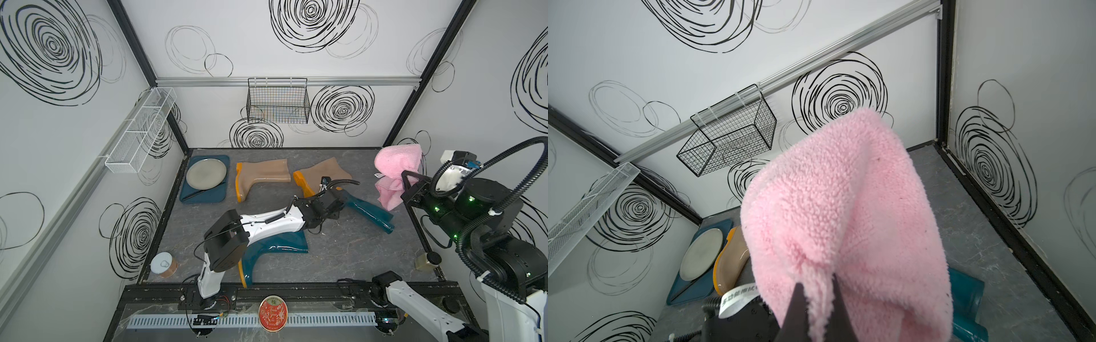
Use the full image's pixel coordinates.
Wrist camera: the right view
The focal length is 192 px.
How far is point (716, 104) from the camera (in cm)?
61.4
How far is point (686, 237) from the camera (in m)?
0.95
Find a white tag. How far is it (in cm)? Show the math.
Position in the image: (737, 300)
Opposite edges: (730, 289), (742, 308)
Size in the image = sqrt((742 - 730)^2 + (308 - 289)^2) = 22 px
Real size ≈ 2.8 cm
Depth = focal length * real size / size in the image = 192 * 2.8 / 22 = 24.4 cm
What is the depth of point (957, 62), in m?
0.53
